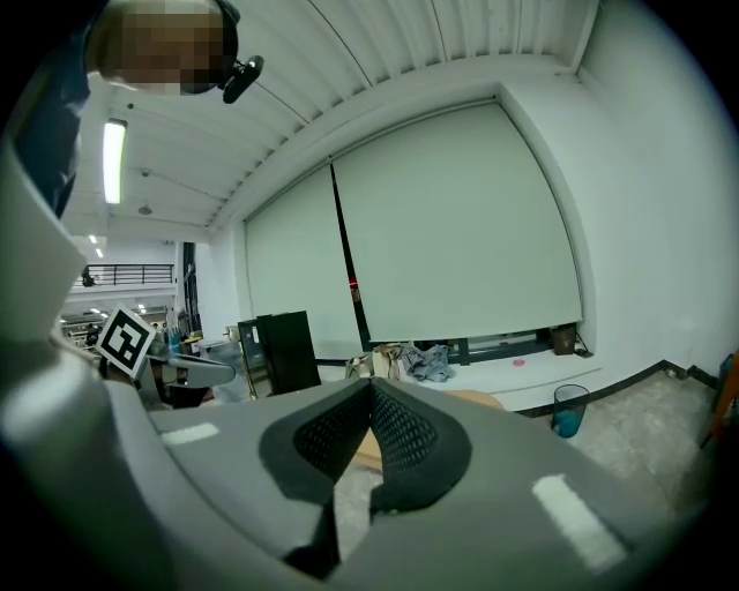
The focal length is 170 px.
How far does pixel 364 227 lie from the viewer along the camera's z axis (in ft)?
4.77

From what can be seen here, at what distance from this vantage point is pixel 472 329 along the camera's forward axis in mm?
1125

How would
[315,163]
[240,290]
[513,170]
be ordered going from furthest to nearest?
[240,290]
[315,163]
[513,170]

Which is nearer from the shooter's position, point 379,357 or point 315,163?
point 379,357

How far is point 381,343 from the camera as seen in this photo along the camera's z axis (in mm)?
1485

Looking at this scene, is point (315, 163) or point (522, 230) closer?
point (522, 230)

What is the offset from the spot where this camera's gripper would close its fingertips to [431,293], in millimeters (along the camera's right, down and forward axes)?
(462, -27, 1141)

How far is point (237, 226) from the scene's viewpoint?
217.9cm

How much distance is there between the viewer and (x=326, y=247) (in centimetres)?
161.2

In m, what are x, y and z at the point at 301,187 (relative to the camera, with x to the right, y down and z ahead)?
(-0.778, -1.171, 1.724)

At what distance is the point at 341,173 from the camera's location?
4.965 ft

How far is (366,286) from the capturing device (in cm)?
149.3

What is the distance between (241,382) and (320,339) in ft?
4.52

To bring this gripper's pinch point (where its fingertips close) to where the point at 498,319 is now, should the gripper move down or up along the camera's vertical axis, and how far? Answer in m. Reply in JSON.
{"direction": "down", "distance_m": 0.149}

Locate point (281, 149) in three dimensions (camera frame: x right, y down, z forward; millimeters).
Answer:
(-992, -1570, 1478)

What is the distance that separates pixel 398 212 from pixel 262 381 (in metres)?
1.60

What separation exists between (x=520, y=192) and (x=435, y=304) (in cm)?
103.1

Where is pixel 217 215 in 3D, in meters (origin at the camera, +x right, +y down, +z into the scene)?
(-2.571, -1.266, 2.210)

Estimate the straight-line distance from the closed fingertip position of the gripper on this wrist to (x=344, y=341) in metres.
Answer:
1.56

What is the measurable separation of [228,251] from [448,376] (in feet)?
10.48

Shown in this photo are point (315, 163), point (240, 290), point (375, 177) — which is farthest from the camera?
point (240, 290)

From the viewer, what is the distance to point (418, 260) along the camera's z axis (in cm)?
127.0

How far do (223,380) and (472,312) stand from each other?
1.32m

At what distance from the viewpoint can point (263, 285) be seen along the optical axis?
2.09 m

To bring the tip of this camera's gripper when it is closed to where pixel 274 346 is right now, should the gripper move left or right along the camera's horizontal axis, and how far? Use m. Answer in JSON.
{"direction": "left", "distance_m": 0.598}

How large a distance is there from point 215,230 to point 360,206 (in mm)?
2893

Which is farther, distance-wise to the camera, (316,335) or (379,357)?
(316,335)
